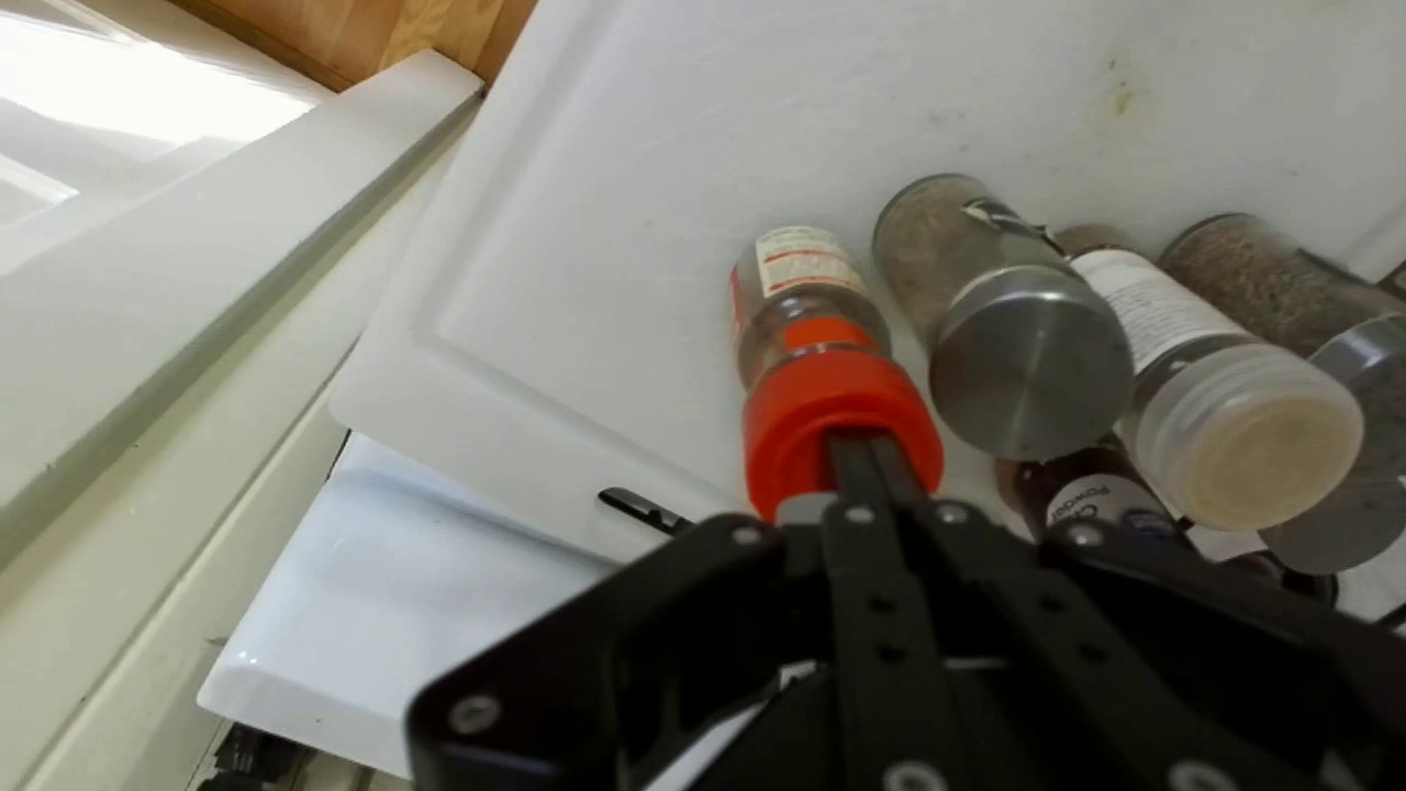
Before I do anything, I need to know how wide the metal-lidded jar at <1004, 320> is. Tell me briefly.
The metal-lidded jar at <1004, 320>: about 3.7cm.

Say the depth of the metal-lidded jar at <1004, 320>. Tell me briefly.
I'd estimate 17.7cm.

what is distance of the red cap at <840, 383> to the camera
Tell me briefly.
16.8cm or so.

